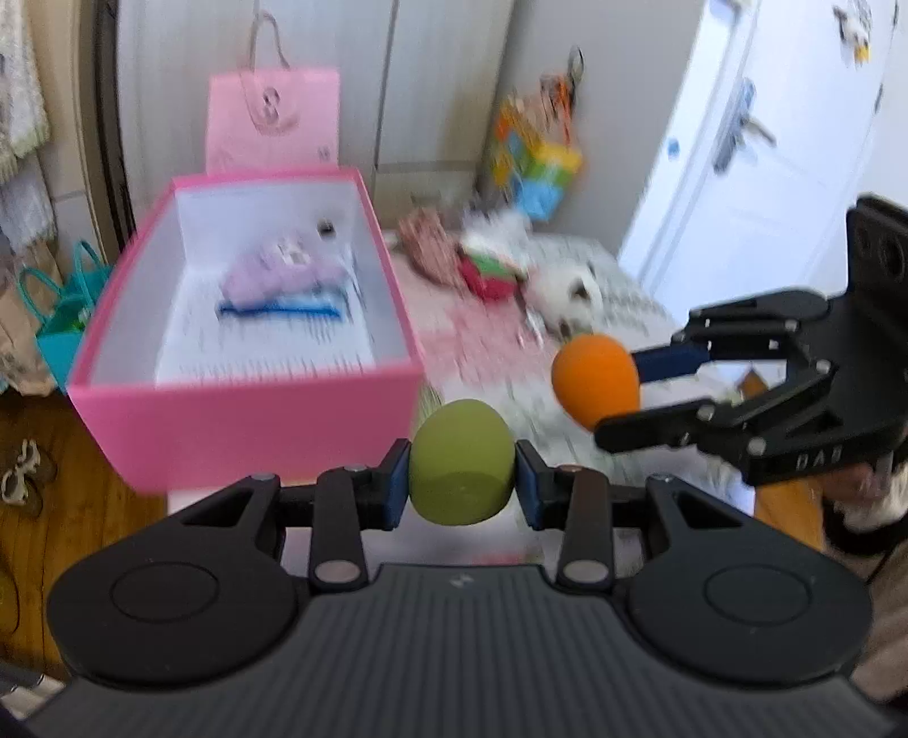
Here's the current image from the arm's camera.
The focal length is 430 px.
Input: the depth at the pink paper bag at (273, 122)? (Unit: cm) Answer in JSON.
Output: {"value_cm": 80.4}
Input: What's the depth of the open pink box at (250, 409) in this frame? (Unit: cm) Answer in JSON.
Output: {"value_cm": 20.1}
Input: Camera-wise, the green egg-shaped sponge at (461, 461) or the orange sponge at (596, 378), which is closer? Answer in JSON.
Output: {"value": "green egg-shaped sponge"}
